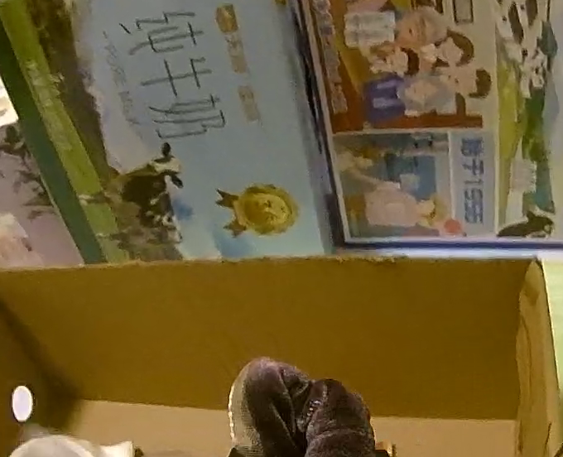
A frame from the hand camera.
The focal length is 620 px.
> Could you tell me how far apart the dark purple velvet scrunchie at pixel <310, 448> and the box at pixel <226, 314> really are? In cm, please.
Just about 21.8 cm.
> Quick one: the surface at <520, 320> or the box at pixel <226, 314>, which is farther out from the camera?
It would be the box at pixel <226, 314>.
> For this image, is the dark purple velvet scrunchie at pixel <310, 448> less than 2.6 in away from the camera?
No
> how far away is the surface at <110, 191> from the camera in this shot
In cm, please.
Its depth is about 46.4 cm.
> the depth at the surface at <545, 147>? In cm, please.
It's roughly 42.0 cm from the lens.
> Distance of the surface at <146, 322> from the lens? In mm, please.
I'd say 359 mm.
